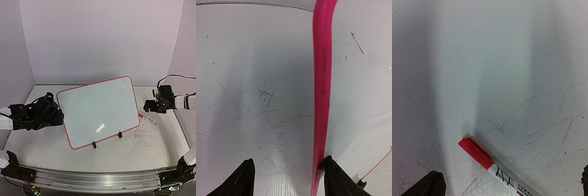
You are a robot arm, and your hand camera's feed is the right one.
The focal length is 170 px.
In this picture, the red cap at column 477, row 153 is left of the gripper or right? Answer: left
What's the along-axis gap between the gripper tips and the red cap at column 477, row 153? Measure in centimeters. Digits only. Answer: 6.5
